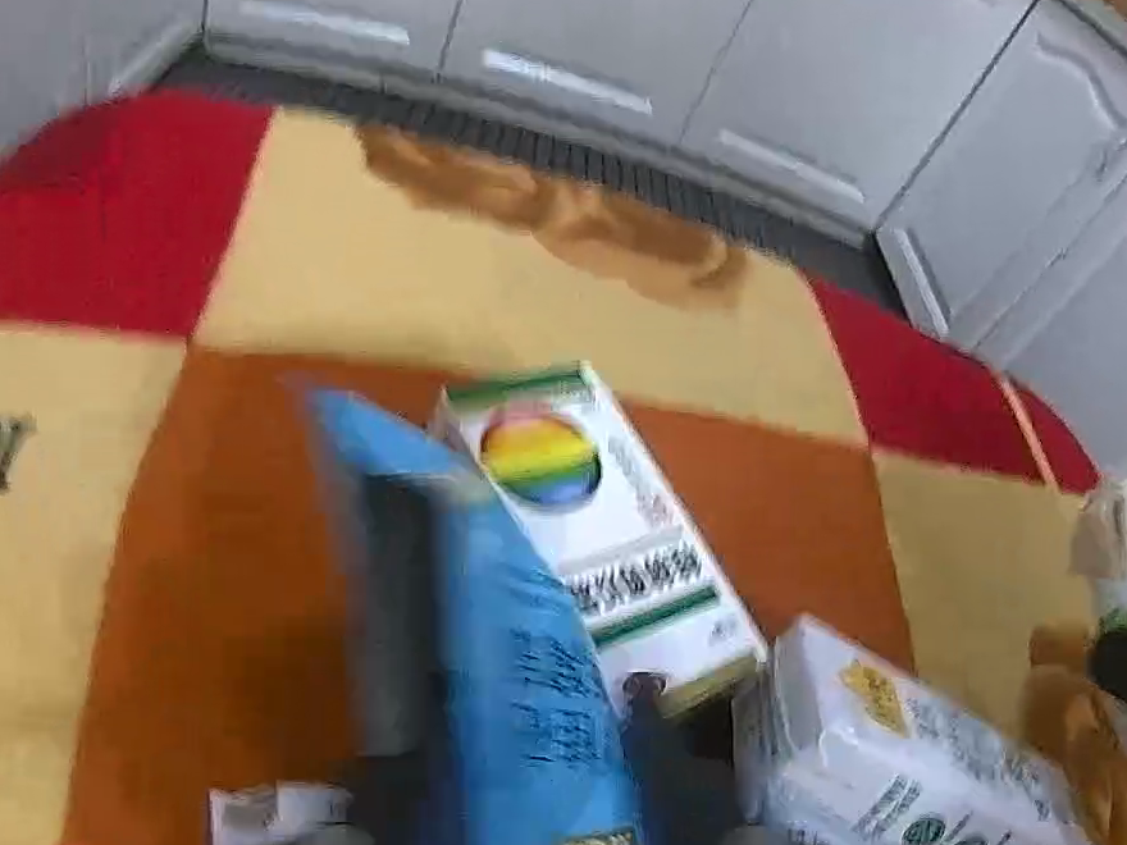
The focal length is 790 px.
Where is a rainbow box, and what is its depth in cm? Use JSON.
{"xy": [575, 474], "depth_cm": 21.1}
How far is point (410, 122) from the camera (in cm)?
125.0
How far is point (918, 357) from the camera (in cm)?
36.0
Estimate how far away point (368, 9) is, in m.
1.153
